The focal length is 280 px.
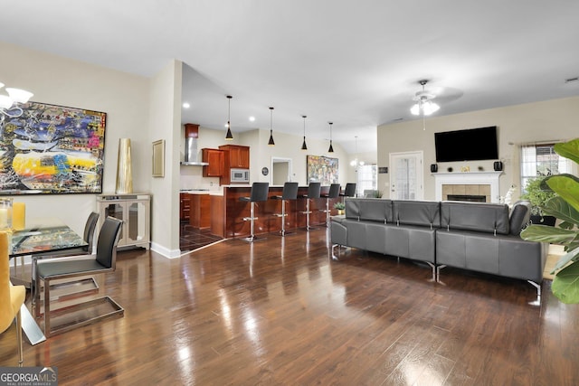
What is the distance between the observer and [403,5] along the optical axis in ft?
9.70

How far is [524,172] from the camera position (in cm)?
643

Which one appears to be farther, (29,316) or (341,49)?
(341,49)

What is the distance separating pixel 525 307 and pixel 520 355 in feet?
3.10

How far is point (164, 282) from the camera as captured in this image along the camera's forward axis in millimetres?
3170

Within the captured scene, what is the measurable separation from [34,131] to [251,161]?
234 inches

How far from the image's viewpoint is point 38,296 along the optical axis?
2.32 meters

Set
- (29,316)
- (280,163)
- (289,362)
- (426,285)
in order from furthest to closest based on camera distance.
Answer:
1. (280,163)
2. (426,285)
3. (29,316)
4. (289,362)

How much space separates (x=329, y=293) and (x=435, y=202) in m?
1.83

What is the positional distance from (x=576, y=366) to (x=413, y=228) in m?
1.99

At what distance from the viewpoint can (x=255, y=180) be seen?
9266 mm

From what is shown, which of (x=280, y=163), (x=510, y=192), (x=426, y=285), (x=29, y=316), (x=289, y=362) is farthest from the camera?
(x=280, y=163)

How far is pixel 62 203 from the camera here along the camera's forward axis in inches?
161

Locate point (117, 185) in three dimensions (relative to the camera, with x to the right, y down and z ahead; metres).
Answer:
(-2.76, -0.12, 4.56)

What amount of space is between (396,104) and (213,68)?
13.4ft

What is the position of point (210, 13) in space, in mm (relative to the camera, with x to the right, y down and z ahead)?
(-854, -1943, 3074)

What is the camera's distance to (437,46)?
379 cm

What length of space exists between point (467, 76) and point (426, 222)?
293cm

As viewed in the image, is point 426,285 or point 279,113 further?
point 279,113

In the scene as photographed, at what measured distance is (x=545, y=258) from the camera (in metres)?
3.02

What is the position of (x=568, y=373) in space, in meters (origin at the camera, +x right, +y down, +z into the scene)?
(1.59, 1.03, 1.63)

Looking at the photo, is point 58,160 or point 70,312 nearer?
point 70,312

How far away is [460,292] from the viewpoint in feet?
9.52
